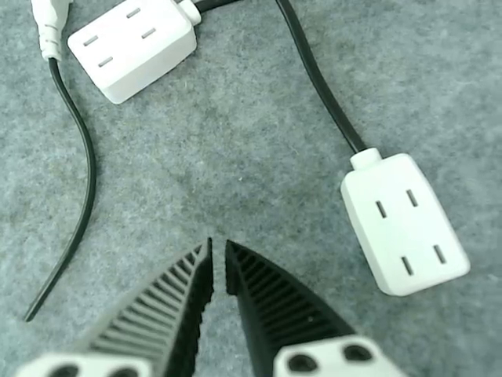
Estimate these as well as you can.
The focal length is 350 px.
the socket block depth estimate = 132 mm
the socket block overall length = 56 mm
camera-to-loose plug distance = 175 mm
